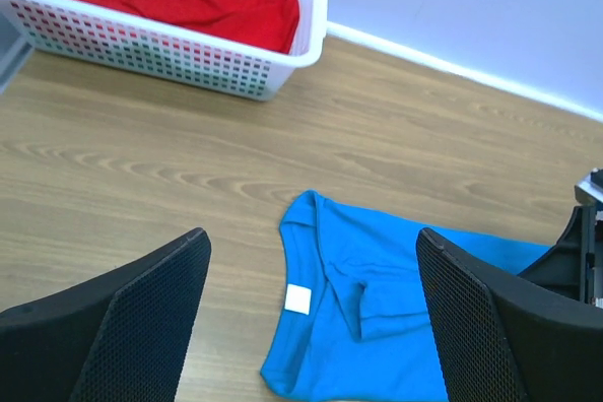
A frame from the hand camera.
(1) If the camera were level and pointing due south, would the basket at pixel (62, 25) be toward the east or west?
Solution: East.
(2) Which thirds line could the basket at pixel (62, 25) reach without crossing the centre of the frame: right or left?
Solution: Left.
